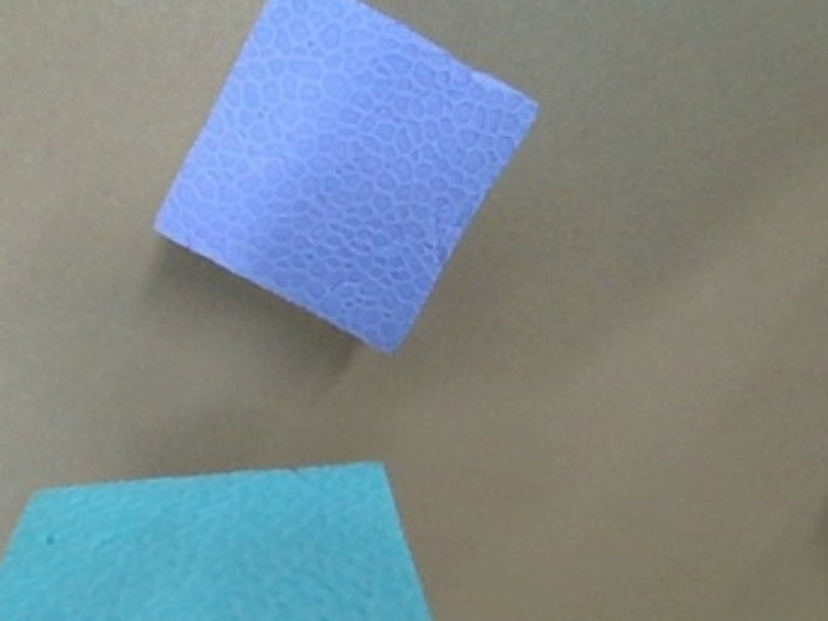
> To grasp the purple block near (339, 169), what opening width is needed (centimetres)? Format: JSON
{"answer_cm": 5.6}
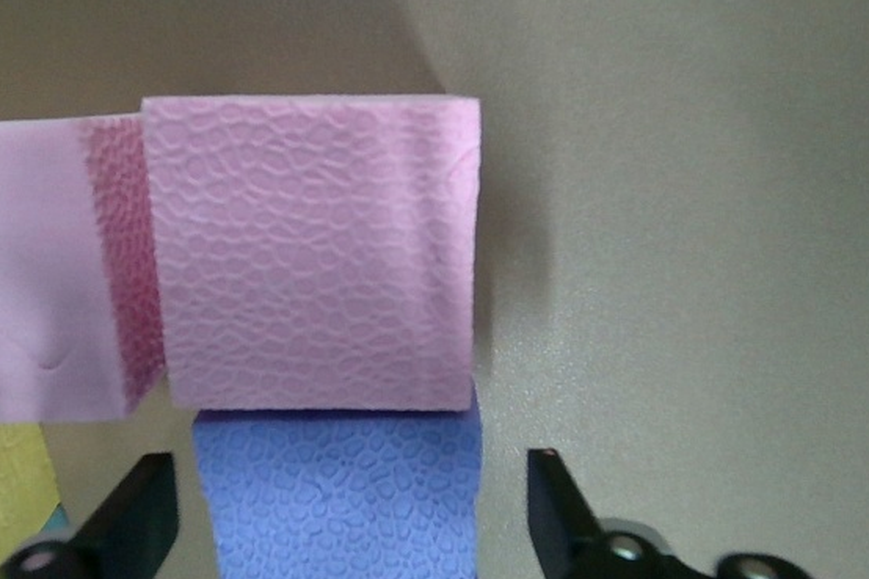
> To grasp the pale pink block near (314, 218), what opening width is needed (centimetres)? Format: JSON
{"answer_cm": 5.8}
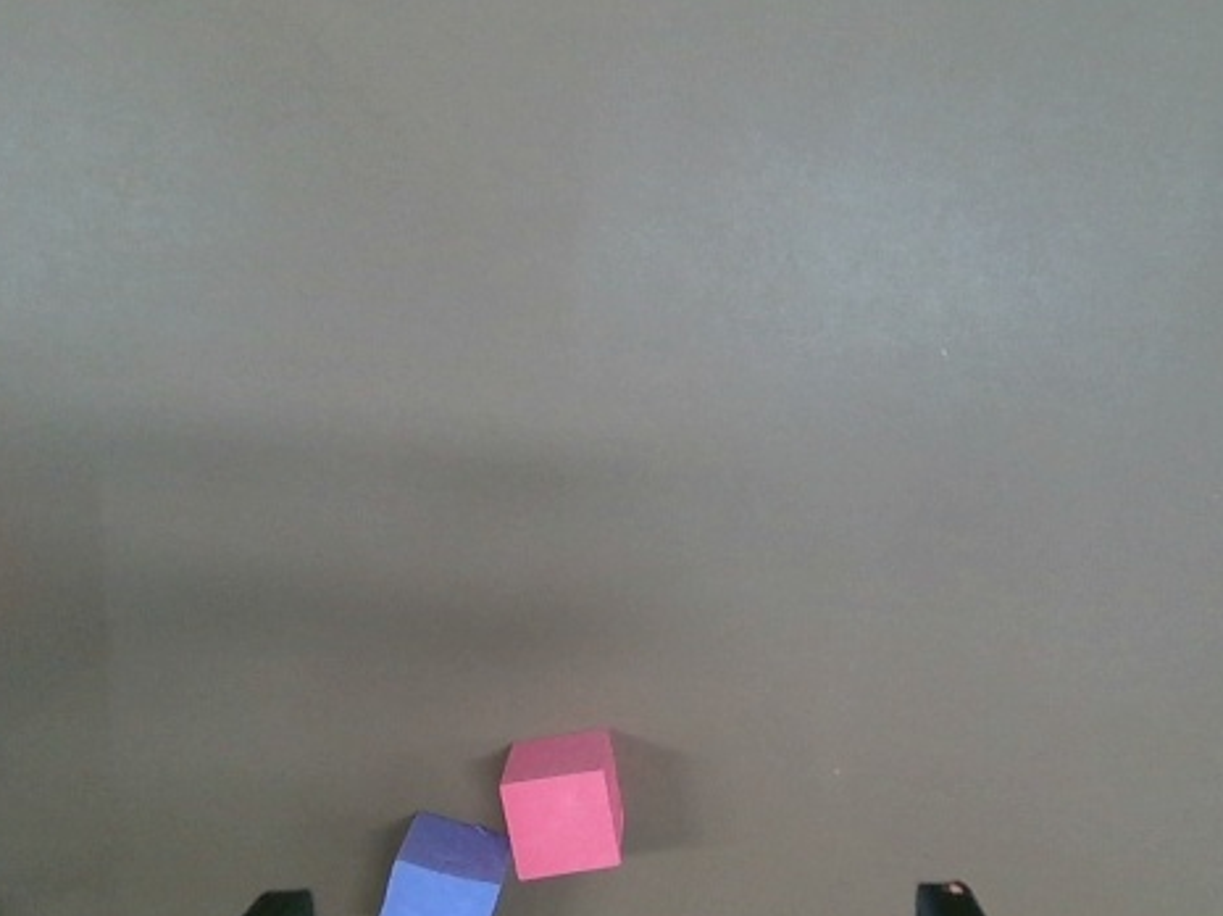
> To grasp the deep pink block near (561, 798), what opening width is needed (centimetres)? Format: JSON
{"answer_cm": 6.4}
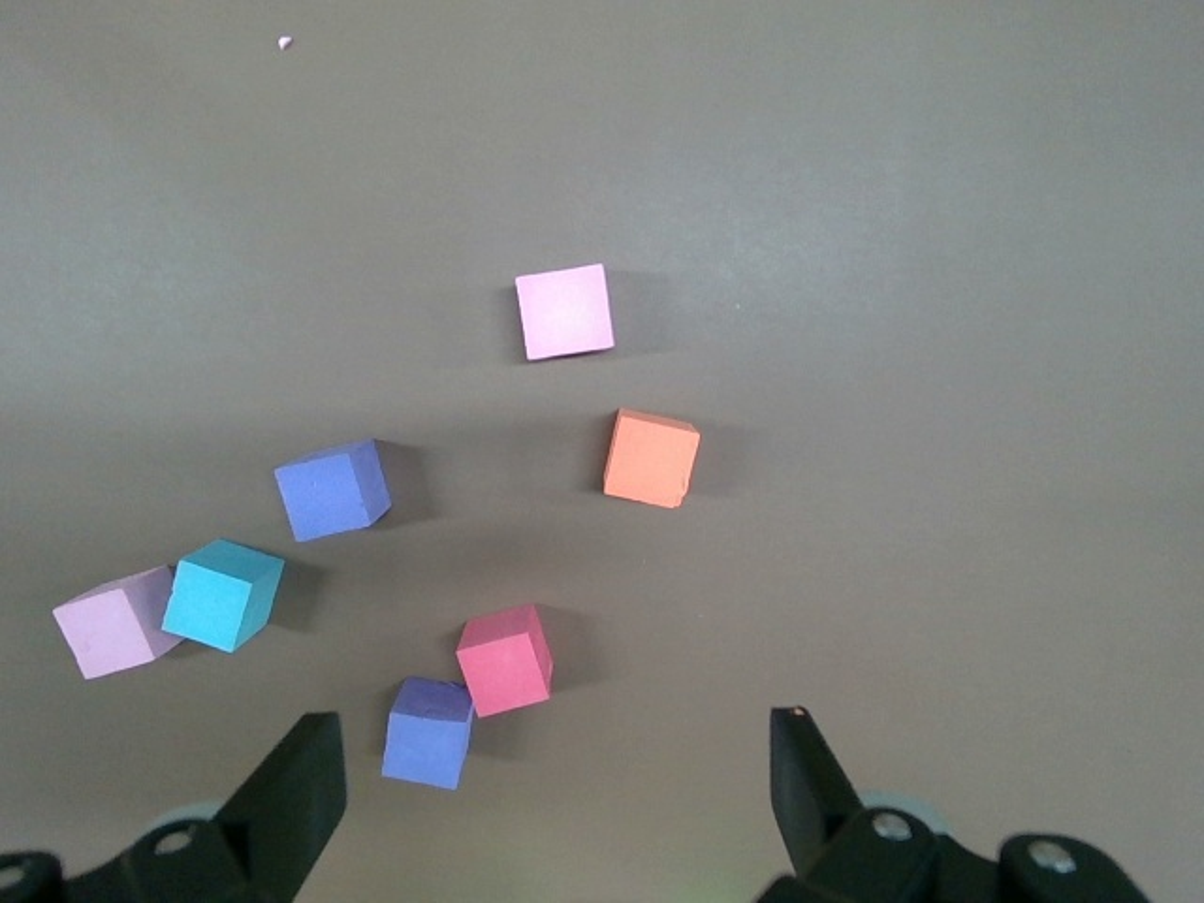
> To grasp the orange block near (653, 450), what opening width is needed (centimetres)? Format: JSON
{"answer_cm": 6.0}
